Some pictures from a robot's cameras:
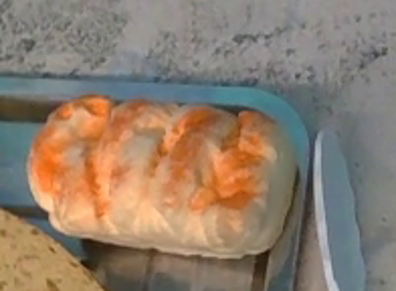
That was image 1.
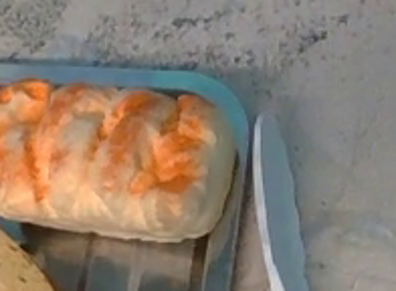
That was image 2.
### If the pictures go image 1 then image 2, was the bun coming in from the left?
no

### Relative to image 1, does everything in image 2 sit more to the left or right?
left

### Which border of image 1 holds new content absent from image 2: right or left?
left

